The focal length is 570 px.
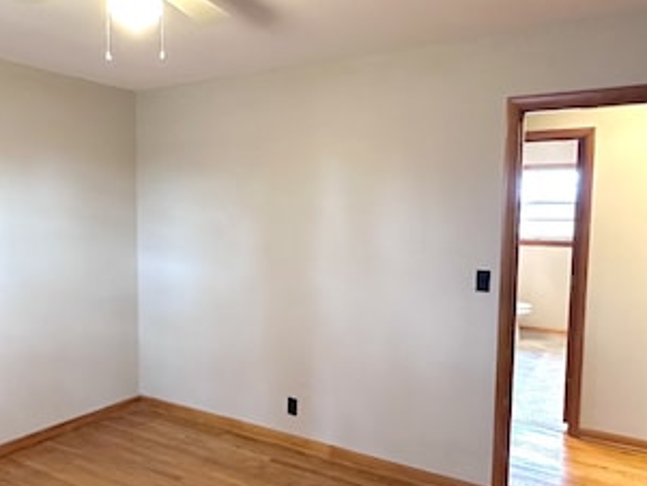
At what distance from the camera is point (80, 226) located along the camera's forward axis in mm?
3590

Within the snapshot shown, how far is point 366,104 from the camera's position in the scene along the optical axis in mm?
3141

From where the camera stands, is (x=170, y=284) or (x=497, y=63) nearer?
(x=497, y=63)

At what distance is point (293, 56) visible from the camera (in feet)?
10.4

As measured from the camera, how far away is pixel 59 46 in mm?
2844

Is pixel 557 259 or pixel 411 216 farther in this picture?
pixel 557 259

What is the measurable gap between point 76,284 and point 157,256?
1.98 ft

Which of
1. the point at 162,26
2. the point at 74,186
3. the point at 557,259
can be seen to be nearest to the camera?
the point at 162,26

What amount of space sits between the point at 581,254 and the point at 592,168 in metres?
0.55

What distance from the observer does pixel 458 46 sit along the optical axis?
2900 millimetres

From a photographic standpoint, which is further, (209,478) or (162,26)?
(209,478)

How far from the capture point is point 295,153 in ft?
11.1

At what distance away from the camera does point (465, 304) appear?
2947mm

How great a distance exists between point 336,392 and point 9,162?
2.33m

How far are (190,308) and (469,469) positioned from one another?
6.65ft

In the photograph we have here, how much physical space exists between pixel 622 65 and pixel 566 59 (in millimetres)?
224

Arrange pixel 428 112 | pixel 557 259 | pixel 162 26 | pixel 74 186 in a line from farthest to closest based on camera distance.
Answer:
pixel 557 259 → pixel 74 186 → pixel 428 112 → pixel 162 26

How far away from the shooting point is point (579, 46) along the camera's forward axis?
8.71 ft

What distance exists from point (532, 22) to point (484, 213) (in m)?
0.88

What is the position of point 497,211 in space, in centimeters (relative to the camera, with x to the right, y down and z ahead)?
(82, -14, 285)

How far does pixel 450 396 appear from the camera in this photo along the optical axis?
301 centimetres

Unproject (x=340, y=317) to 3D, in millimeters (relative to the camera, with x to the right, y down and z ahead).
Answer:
(79, 439, 3308)

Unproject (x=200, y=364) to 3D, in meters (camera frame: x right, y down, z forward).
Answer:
(-0.87, 0.85, 3.82)
